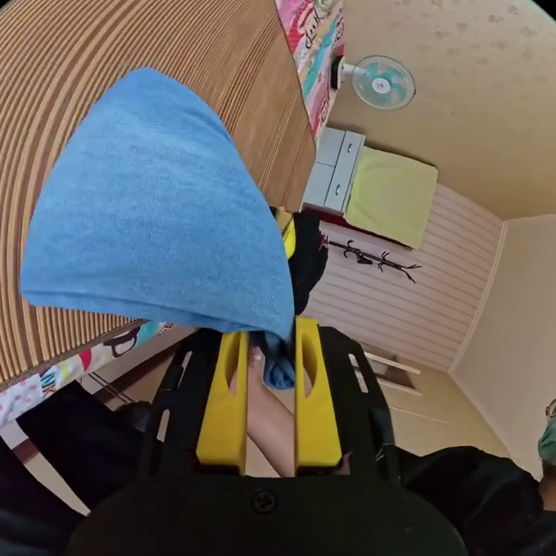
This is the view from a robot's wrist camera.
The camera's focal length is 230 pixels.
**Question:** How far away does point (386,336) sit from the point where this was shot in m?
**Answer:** 2.98

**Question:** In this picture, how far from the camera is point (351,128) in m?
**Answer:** 2.21

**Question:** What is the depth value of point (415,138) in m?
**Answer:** 1.91

